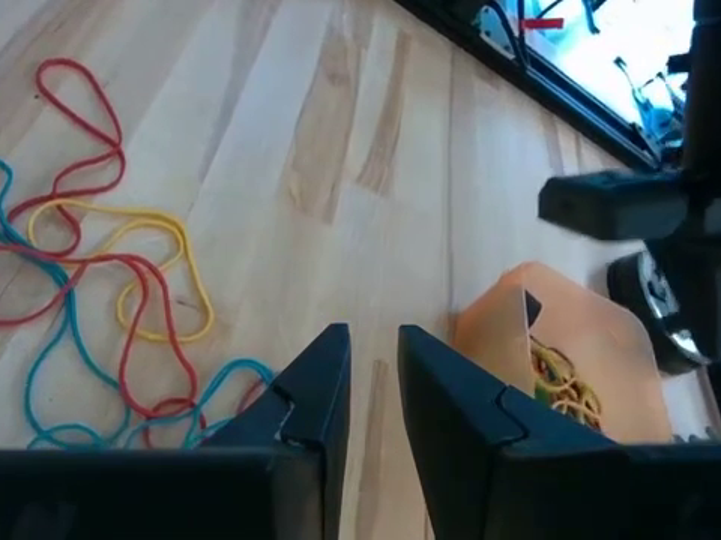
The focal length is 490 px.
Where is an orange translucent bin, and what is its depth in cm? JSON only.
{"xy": [583, 324], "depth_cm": 35.4}
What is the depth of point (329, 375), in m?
0.078
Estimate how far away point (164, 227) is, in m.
0.263
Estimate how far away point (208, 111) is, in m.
0.316
